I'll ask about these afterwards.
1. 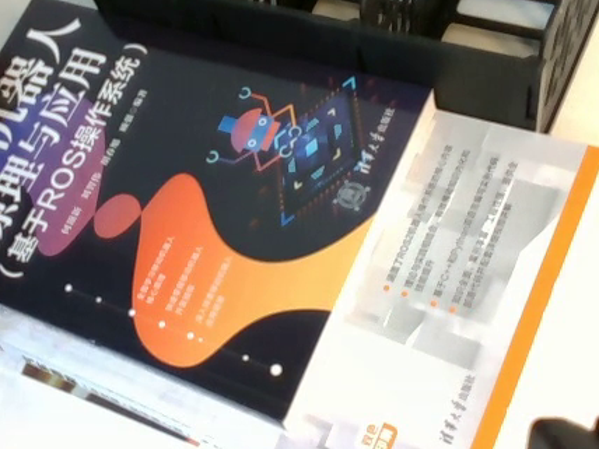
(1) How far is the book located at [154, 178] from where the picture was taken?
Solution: The camera is 42 cm from the book located at [154, 178].
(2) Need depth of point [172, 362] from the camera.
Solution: The depth is 38 cm.
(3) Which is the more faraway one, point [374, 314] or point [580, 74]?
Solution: Point [580, 74] is farther.
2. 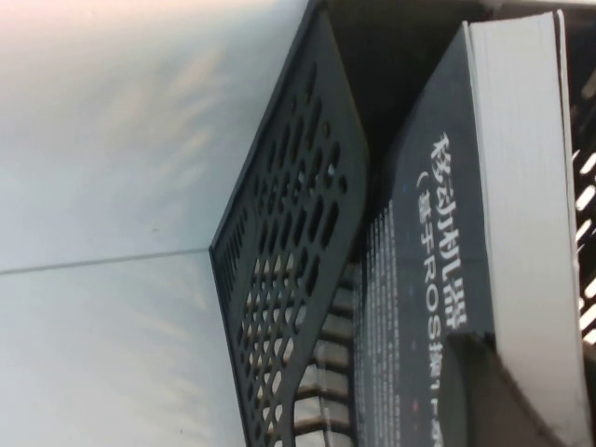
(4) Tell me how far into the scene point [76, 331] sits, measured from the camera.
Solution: Close to 45 cm.
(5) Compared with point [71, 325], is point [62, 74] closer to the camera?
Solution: yes
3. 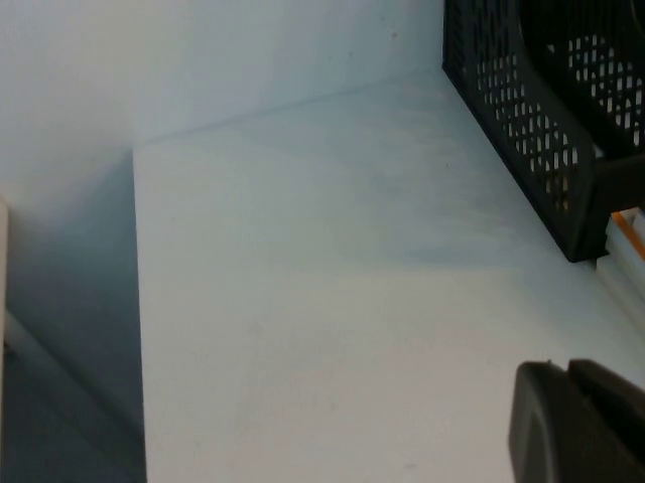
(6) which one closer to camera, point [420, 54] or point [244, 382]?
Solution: Pretty sure it's point [244, 382].
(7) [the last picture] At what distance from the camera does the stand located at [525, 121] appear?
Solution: It's 48 cm away.
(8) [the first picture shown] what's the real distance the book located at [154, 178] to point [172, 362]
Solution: The distance is about 10 cm.
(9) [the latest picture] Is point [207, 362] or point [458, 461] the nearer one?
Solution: It's point [458, 461].
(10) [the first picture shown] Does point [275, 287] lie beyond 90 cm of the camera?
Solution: no
